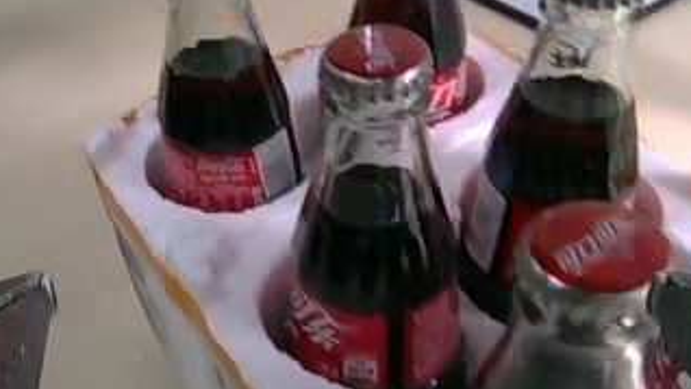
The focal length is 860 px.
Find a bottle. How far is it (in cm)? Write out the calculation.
Position in the image: (372, 305)
Edge pixels: (294, 237), (450, 224)
Size in pixels = sqrt((450 - 294)^2 + (237 - 224)^2) = 157 px
True size: about 4.3 cm
Depth = focal length * true size / size in pixels = 860 * 4.3 / 157 = 23.6 cm
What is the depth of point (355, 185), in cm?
22.3
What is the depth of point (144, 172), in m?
0.323
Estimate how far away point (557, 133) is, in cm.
25.2
